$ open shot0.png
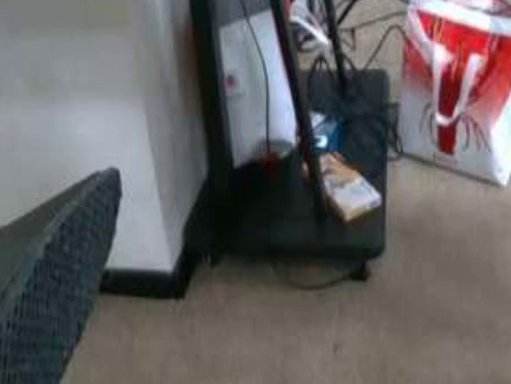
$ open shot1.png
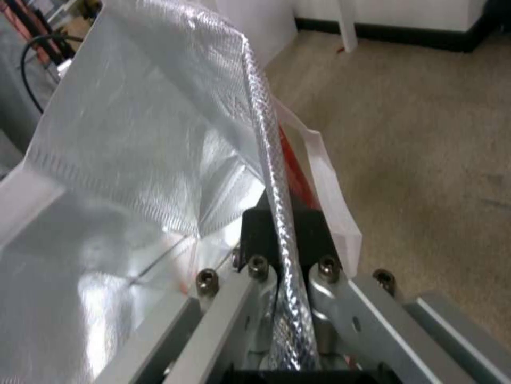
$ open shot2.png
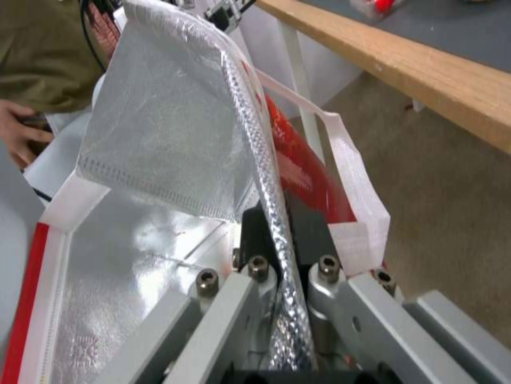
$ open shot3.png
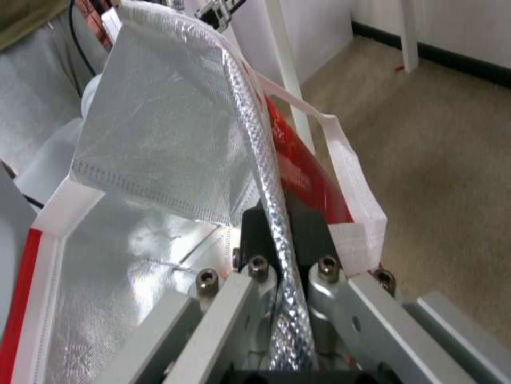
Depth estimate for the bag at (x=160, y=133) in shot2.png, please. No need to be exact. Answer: 21 cm
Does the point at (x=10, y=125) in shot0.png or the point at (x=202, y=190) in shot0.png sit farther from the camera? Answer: The point at (x=202, y=190) in shot0.png
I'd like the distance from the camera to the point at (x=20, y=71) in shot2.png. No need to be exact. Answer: 61 cm
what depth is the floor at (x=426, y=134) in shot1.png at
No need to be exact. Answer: 71 cm
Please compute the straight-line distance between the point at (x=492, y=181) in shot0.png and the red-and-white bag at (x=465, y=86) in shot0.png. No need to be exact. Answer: 20 cm
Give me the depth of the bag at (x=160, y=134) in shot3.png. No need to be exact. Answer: 20 cm
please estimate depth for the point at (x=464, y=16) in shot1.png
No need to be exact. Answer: 76 cm
